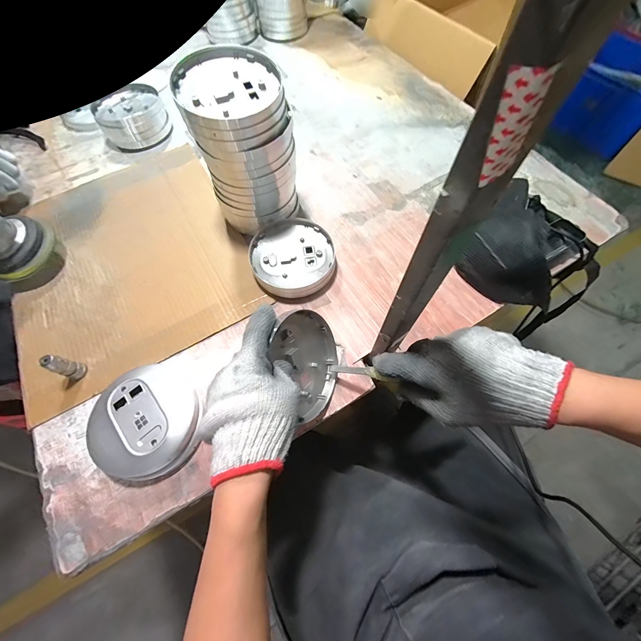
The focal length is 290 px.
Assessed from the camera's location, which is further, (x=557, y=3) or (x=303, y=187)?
(x=303, y=187)

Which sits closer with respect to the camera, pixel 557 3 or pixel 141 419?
pixel 557 3

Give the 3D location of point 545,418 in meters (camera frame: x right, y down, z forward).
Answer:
(0.181, 0.079, 0.235)

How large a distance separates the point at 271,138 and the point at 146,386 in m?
0.373

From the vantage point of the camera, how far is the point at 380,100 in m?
0.679

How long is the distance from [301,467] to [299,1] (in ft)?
3.702

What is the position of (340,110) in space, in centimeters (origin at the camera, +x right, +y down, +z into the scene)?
(4.6, -47.8, 66.2)

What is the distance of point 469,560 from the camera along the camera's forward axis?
35.0 cm

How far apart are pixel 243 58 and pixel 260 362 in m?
0.409

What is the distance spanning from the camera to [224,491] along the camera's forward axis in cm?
24.1

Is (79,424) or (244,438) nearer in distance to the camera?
(244,438)

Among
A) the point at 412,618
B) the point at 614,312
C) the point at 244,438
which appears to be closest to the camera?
the point at 244,438

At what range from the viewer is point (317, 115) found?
0.651 meters

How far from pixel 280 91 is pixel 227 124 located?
0.082 meters

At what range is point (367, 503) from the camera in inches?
17.29

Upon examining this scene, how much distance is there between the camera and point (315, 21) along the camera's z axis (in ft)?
2.618

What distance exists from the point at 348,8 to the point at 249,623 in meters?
1.379

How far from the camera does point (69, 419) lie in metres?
0.394

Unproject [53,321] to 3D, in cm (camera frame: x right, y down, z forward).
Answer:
(-41.5, 0.2, 45.2)

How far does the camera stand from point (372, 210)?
0.546 meters

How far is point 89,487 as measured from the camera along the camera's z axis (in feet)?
1.180

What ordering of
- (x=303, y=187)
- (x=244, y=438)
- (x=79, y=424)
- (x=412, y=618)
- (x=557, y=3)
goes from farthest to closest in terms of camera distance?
(x=303, y=187), (x=79, y=424), (x=412, y=618), (x=244, y=438), (x=557, y=3)

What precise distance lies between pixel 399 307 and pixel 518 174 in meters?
0.532
